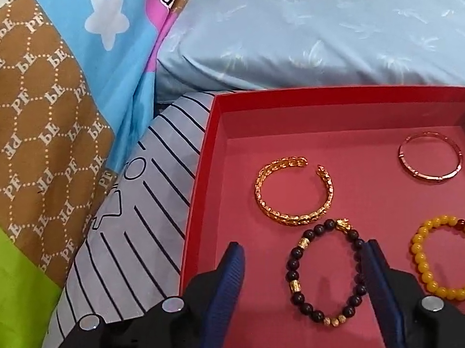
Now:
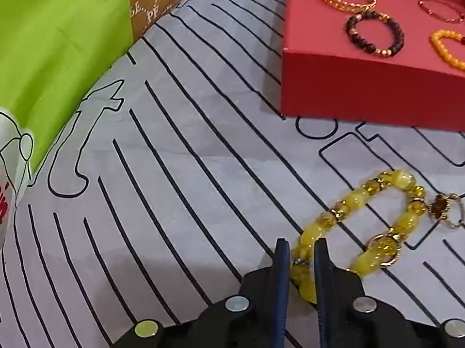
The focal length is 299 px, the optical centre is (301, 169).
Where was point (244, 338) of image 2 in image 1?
on the gripper
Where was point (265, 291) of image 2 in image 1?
on the gripper
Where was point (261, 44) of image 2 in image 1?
hidden
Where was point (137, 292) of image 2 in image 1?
out of view
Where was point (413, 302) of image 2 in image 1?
out of view
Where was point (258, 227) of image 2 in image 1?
out of view
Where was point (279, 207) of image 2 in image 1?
out of view
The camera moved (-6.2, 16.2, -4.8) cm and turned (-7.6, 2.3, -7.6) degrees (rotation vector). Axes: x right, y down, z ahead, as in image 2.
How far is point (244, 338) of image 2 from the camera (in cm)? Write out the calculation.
In image 1: it moves with the camera, so can't triangulate
Depth by eye ≈ 6.5 cm
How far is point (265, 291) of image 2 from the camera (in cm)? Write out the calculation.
In image 1: it moves with the camera, so can't triangulate
Depth by eye ≈ 8.2 cm
